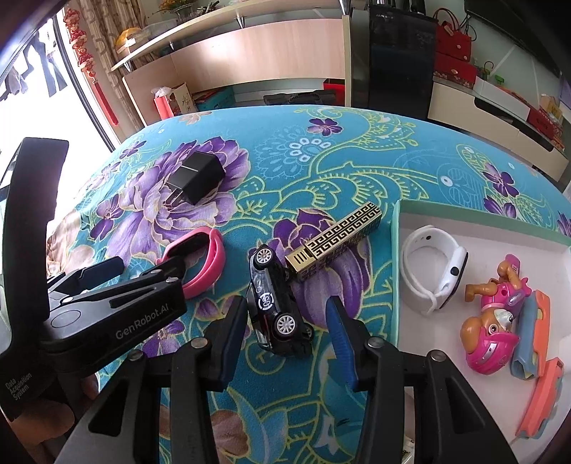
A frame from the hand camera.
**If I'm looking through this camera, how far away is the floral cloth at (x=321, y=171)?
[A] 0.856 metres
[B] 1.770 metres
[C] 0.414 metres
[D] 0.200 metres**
[D]

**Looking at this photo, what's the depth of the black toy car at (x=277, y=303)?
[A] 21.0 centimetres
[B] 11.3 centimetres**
[B]

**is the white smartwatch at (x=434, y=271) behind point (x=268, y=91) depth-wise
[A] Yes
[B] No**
[B]

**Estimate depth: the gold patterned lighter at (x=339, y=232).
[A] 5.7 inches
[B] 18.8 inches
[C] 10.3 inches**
[A]

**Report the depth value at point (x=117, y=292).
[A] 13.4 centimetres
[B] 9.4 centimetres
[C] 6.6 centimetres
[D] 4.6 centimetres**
[B]

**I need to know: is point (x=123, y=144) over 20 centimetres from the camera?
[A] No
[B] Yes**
[B]

